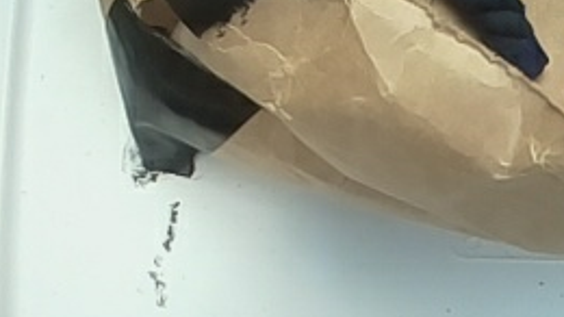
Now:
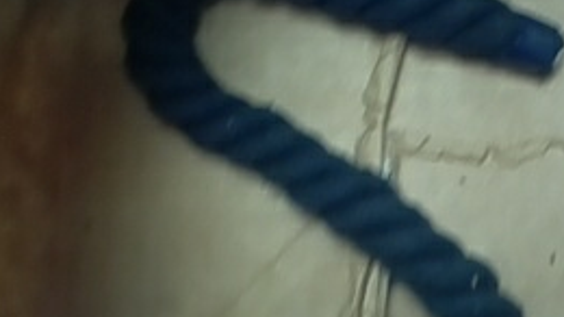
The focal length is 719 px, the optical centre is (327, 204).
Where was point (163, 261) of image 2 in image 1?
out of view
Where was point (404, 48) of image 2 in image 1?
out of view
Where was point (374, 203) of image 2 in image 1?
out of view
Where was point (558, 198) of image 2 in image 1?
out of view
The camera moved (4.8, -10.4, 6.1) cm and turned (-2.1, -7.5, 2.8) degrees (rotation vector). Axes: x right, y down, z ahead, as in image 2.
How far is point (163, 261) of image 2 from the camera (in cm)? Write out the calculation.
Match in image 1: out of view, so can't triangulate
Depth by eye ≈ 19.3 cm
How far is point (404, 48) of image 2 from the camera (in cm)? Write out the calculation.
Match in image 1: out of view, so can't triangulate
Depth by eye ≈ 18.8 cm
